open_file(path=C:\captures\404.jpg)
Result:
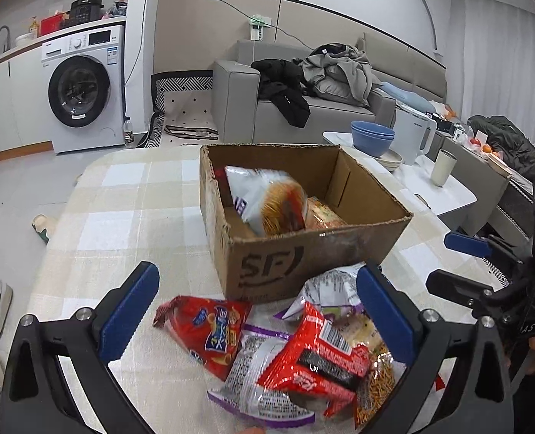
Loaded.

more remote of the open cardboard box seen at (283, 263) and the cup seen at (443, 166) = cup
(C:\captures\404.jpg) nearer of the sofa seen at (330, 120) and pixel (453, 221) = pixel (453, 221)
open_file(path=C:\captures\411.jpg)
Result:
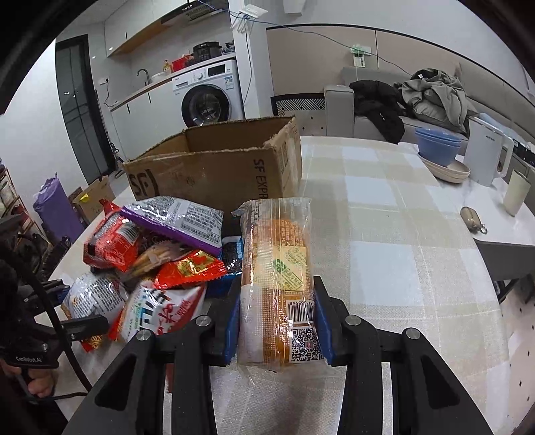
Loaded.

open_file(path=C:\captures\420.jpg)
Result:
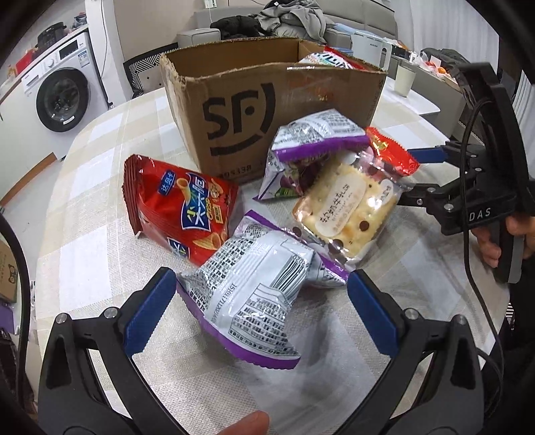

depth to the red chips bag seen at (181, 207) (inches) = 6.2
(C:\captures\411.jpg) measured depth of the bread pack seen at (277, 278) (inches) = 4.1
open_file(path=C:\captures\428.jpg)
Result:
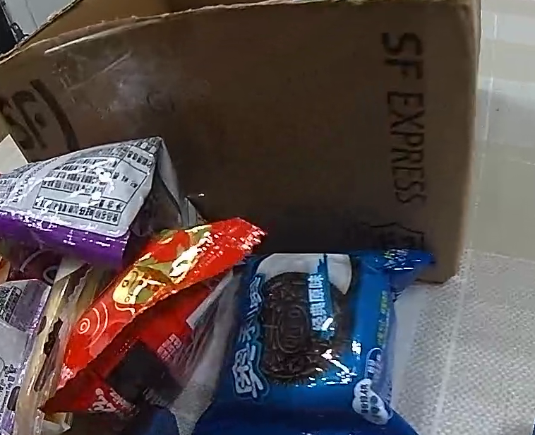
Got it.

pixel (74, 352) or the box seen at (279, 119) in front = pixel (74, 352)
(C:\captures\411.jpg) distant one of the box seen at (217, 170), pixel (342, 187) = pixel (342, 187)
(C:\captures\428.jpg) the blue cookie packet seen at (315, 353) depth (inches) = 4.8
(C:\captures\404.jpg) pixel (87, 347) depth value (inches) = 1.9
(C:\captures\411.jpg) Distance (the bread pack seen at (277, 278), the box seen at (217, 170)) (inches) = 4.9
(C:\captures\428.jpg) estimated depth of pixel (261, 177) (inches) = 5.9
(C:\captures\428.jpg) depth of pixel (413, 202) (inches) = 5.1
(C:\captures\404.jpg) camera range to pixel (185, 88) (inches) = 93.4
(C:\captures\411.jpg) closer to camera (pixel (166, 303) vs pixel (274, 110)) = pixel (166, 303)
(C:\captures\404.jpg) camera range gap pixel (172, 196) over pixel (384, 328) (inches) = 14.7
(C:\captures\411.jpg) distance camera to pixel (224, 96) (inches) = 59.4
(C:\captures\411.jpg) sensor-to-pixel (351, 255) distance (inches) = 8.7
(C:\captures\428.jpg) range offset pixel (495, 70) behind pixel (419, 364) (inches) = 5.3
